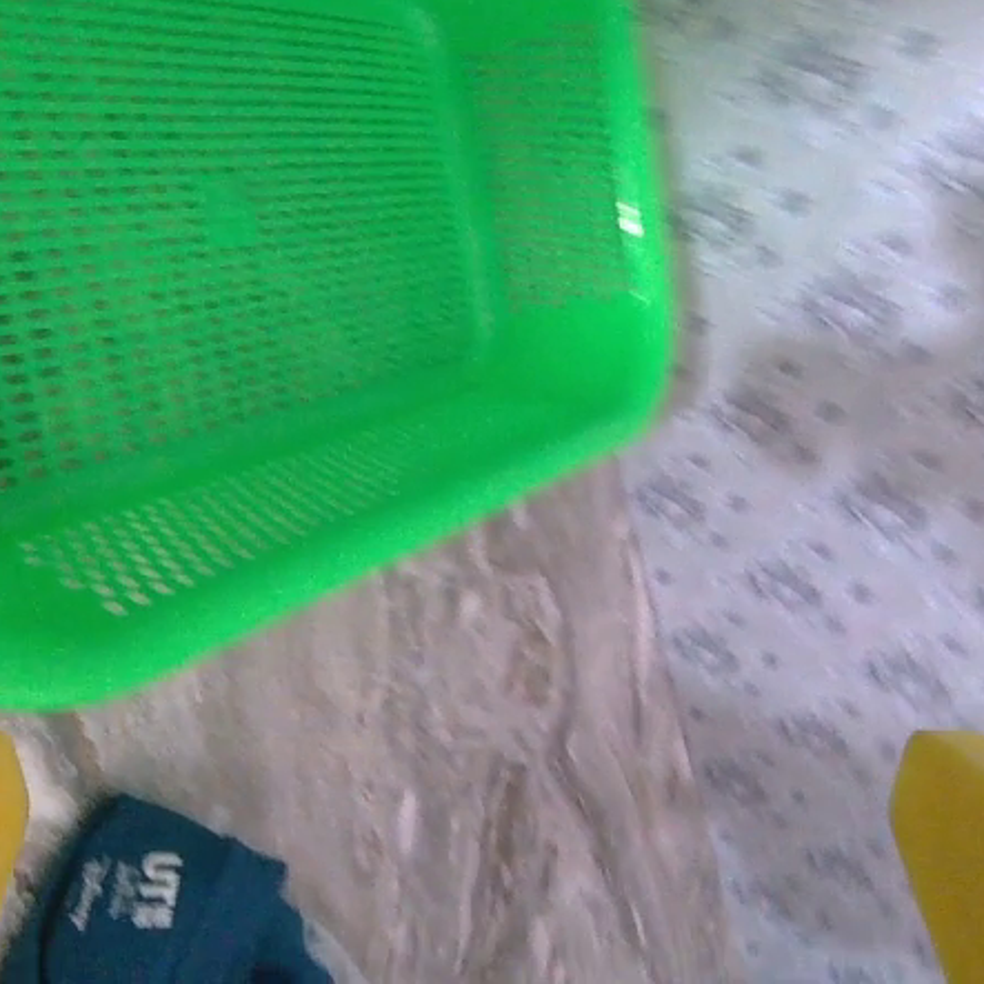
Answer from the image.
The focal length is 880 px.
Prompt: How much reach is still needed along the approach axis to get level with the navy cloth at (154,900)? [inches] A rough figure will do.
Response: The navy cloth at (154,900): 5 inches.

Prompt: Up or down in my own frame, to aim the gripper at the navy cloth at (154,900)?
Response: In the gripper's frame, the vertical direction toward the navy cloth at (154,900) is down.

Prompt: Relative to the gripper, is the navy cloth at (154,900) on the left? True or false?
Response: true

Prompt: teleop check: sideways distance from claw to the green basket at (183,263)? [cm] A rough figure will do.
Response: 11 centimetres left to line up with the green basket at (183,263).

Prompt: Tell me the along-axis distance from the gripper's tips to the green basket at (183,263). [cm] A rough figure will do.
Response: Approx. 27 centimetres.

